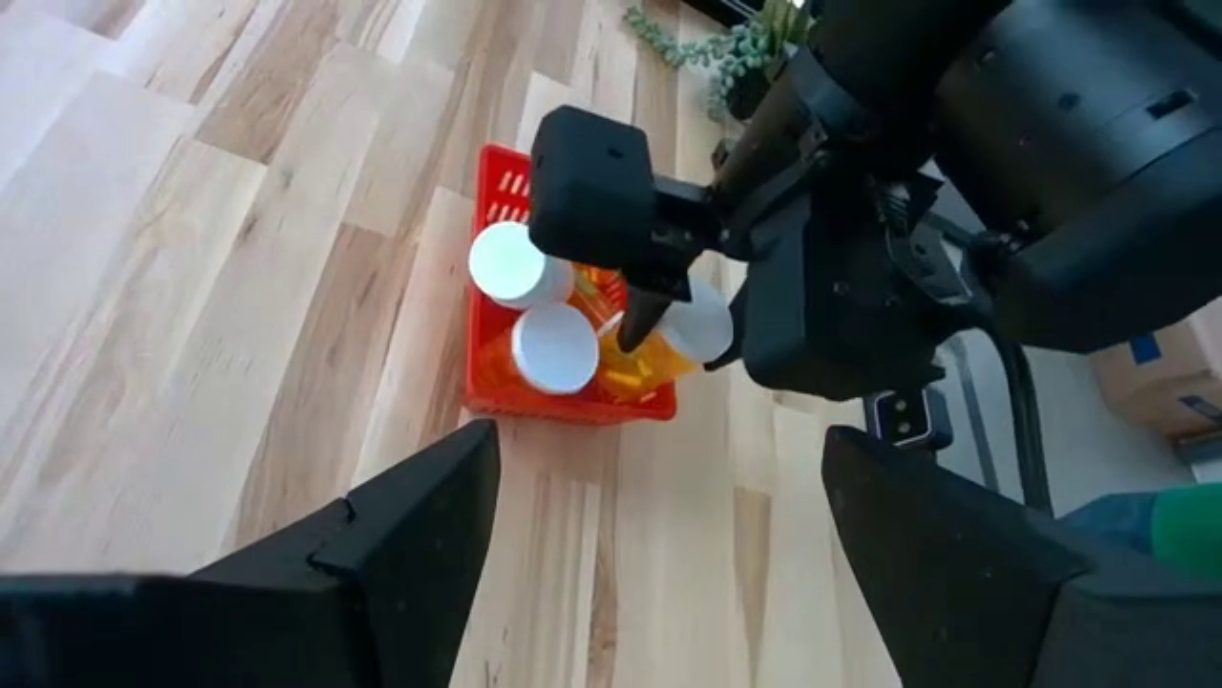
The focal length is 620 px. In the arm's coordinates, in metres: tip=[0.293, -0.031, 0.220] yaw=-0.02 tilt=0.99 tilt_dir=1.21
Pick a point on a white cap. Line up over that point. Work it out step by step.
White cap: pixel (554, 341)
Where the gripper would land: (414, 626)
Error right in the image ≈ 0.032 m
Error up in the image ≈ 0.120 m
Image right, in the arm's axes = (cos(yaw), sin(yaw)) = (cos(-0.02), sin(-0.02)) = (1.000, -0.020)
Image up, in the arm's axes = (-sin(yaw), cos(yaw)) = (0.020, 1.000)
Move = error right * image right + error up * image up = 0.032 * (1.000, -0.020) + 0.120 * (0.020, 1.000) = (0.034, 0.119) m
Target = tip + move = (0.293, -0.031) + (0.034, 0.119) = (0.327, 0.088) m
Length of the move = sqrt(0.034^2 + 0.119^2) = 0.124 m
Lined up to begin with (within 0.02 m)? 0.124 >= 0.02, so no
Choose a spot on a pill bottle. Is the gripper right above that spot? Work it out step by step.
Pill bottle: pixel (690, 337)
Where the gripper would land: (414, 626)
Error right in the image ≈ 0.081 m
Error up in the image ≈ 0.111 m
Image right, in the arm's axes = (cos(yaw), sin(yaw)) = (cos(-0.02), sin(-0.02)) = (1.000, -0.020)
Image up, in the arm's axes = (-sin(yaw), cos(yaw)) = (0.020, 1.000)
Move = error right * image right + error up * image up = 0.081 * (1.000, -0.020) + 0.111 * (0.020, 1.000) = (0.083, 0.109) m
Target = tip + move = (0.293, -0.031) + (0.083, 0.109) = (0.376, 0.078) m
Length of the move = sqrt(0.083^2 + 0.109^2) = 0.137 m
Lined up (within 0.02 m)? 0.137 >= 0.02, so no
